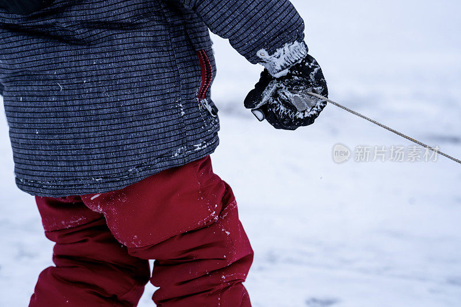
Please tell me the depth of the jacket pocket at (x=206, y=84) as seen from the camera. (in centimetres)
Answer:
Approx. 105.4 centimetres.
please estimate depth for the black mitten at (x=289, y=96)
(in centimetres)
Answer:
Approx. 104.5 centimetres.
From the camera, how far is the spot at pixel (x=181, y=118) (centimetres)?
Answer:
Approx. 100.6 centimetres.
